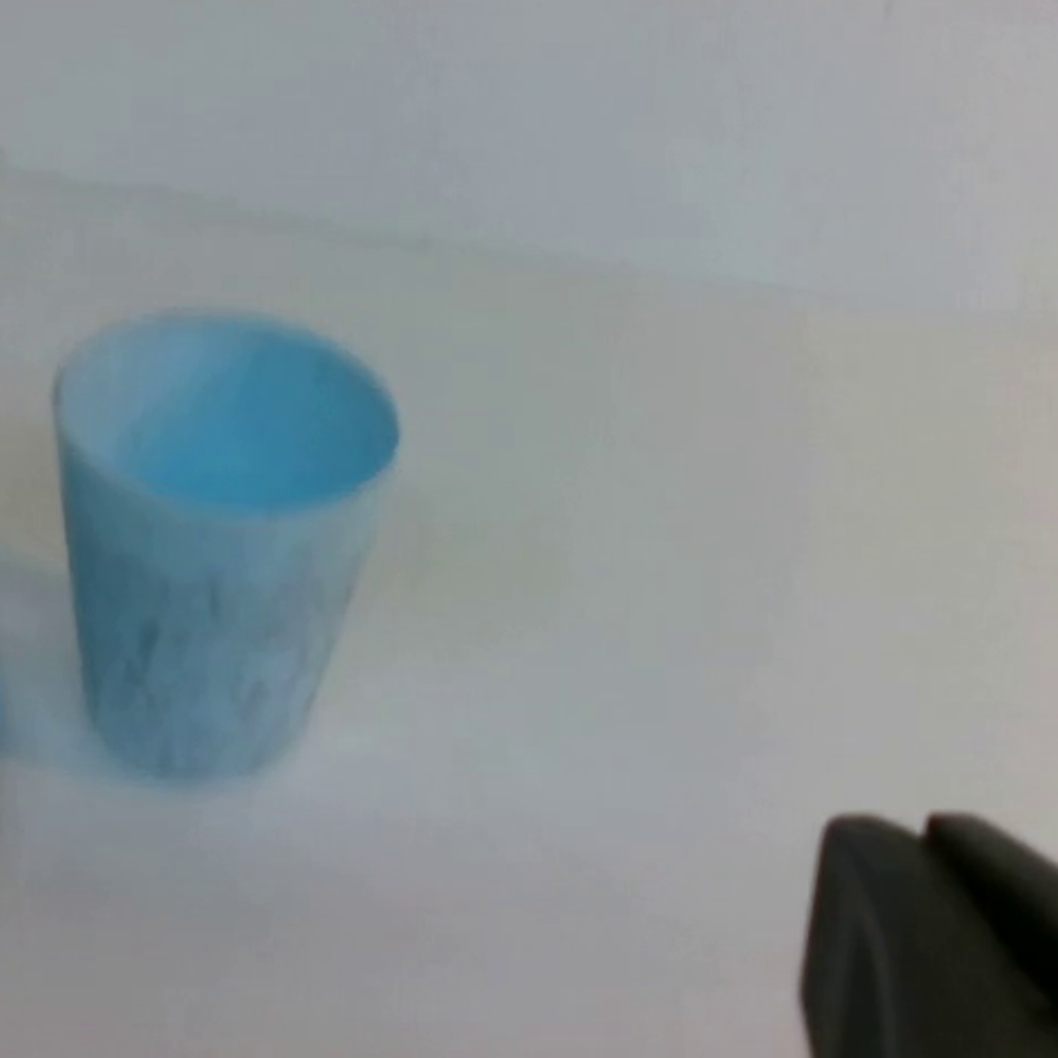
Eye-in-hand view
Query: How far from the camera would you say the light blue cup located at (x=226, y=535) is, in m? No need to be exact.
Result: Around 0.27 m
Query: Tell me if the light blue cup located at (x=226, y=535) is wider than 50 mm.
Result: Yes
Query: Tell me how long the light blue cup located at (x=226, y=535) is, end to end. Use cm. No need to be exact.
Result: Around 11 cm
